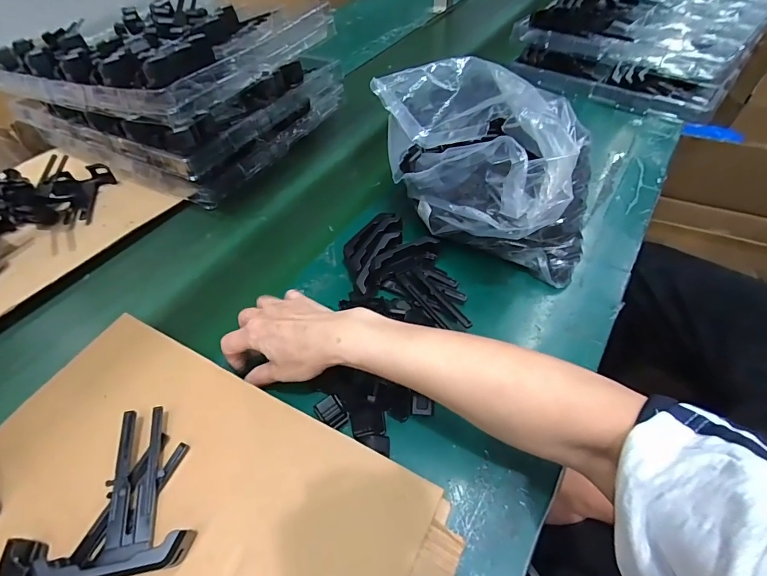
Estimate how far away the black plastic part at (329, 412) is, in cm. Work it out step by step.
Edge pixels: (322, 399), (342, 426)
Physical size ≈ 3.2 cm
Size in pixels = sqrt((342 - 322)^2 + (426 - 399)^2) = 34 px
Focal length ≈ 400 px
Distance from the camera = focal length * physical size / size in pixels = 400 * 3.2 / 34 = 37.6 cm
